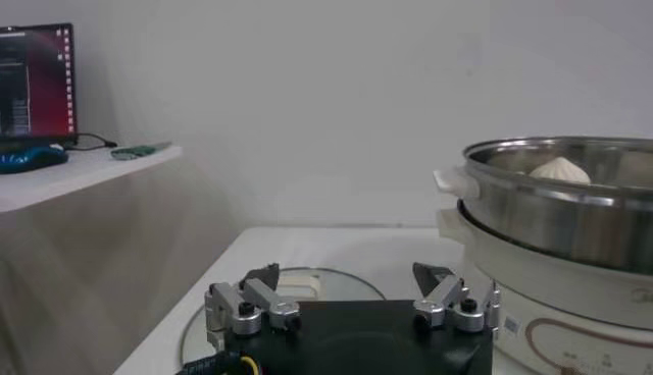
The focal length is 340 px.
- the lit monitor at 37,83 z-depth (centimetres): 69.5
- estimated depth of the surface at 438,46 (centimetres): 63.9
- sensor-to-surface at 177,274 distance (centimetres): 87.6
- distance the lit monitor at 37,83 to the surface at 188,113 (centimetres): 30.6
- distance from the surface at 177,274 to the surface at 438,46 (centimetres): 82.1
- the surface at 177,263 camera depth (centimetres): 86.5
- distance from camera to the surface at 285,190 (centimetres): 77.0
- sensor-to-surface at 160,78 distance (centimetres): 73.1
